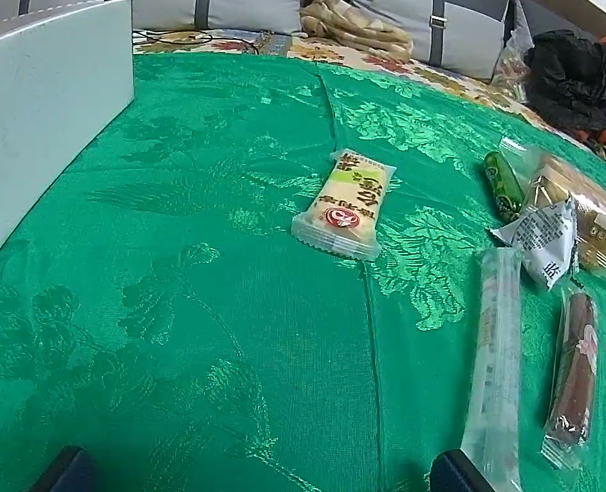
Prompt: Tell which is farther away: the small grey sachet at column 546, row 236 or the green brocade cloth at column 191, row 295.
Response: The small grey sachet.

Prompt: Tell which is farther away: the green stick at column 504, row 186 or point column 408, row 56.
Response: Point column 408, row 56.

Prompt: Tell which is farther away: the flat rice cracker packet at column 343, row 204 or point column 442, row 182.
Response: Point column 442, row 182.

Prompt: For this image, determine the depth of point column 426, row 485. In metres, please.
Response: 0.108 m.

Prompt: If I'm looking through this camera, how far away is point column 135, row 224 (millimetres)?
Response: 184 mm.

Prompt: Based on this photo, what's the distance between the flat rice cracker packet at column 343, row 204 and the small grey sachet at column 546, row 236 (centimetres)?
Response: 12.4 cm.

